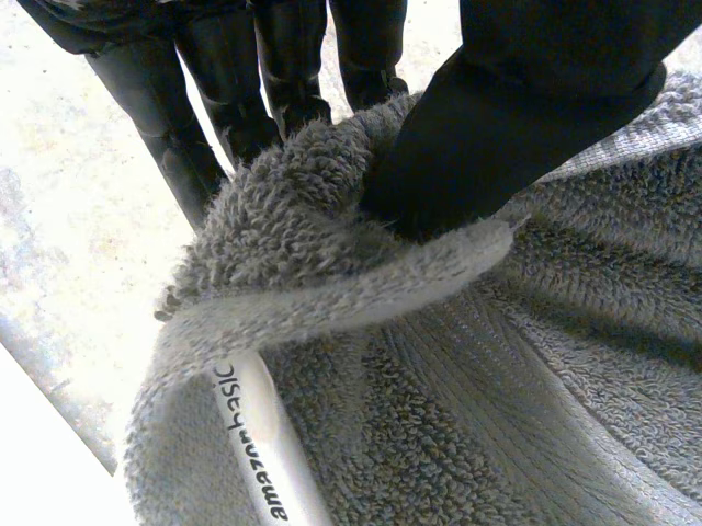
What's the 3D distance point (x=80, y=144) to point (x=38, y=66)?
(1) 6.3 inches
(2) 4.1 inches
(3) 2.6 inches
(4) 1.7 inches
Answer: 2
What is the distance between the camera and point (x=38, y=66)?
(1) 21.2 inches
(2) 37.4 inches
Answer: 1
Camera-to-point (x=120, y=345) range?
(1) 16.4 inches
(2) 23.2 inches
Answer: 2
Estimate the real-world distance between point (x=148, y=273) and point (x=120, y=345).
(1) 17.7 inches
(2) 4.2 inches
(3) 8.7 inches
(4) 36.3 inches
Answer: 2
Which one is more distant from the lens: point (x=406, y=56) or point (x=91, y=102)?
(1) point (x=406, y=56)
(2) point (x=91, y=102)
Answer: 1
